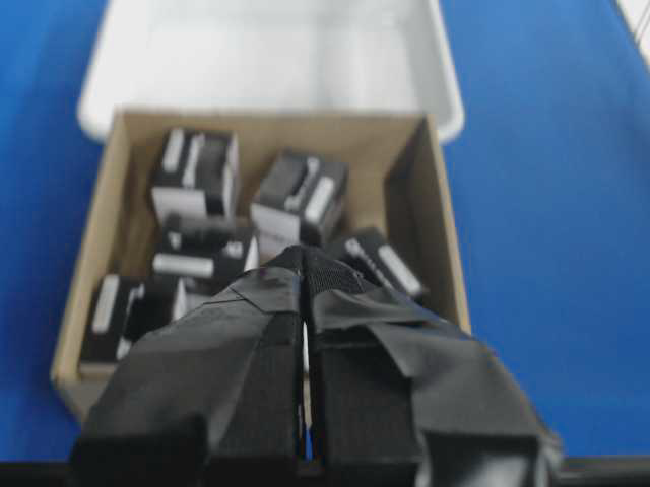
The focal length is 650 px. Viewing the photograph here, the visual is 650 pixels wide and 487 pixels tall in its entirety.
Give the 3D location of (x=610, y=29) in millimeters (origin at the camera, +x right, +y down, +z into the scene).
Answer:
(276, -195, 597)

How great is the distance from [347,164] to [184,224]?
11.3 cm

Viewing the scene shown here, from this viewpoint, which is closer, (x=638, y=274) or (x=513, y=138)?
(x=638, y=274)

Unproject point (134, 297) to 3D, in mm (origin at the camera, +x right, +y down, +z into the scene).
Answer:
(-99, 32, 359)

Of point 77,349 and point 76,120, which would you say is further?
point 76,120

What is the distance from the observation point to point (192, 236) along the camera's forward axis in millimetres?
383

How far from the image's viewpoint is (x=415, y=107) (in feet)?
1.725

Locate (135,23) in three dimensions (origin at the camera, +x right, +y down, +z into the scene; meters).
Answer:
(-0.155, -0.190, 0.565)

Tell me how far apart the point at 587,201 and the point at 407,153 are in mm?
137

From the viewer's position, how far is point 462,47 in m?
0.573

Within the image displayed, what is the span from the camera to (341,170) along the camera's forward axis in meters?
0.420

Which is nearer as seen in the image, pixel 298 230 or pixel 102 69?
pixel 298 230

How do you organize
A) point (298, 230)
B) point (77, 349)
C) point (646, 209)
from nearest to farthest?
point (77, 349)
point (298, 230)
point (646, 209)

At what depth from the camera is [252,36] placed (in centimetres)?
57.8

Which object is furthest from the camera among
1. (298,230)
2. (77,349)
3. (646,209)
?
(646,209)

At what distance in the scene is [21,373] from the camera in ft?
1.234

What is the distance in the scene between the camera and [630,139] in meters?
0.509

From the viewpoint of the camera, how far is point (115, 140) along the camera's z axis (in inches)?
16.41

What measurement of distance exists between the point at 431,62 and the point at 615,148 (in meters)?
0.160

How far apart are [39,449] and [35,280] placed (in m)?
0.113

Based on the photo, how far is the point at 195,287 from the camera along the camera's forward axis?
37.6cm

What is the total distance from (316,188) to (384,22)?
9.96 inches

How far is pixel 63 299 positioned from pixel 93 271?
2.18 inches
